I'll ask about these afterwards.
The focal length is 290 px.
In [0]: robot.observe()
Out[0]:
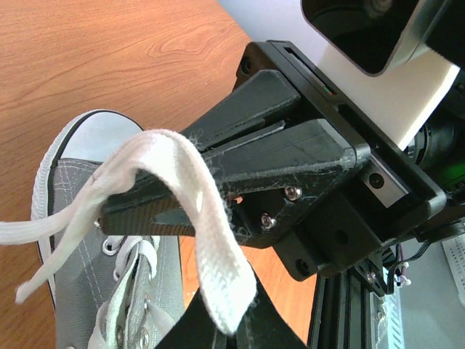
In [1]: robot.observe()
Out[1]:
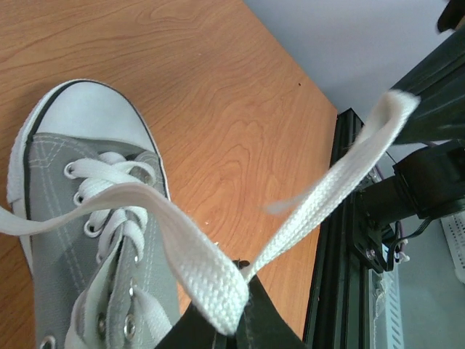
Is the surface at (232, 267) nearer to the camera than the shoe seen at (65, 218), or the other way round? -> The surface at (232, 267)
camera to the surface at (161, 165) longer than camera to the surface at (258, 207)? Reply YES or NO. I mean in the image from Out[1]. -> NO
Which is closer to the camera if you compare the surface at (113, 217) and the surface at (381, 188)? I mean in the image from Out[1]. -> The surface at (113, 217)
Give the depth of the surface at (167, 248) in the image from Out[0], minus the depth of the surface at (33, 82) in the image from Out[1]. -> -2.6 cm
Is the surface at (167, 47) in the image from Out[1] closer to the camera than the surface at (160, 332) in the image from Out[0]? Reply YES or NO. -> NO
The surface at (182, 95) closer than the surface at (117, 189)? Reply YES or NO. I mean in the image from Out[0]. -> NO
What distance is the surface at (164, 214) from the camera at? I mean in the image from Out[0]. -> Approximately 9.9 cm
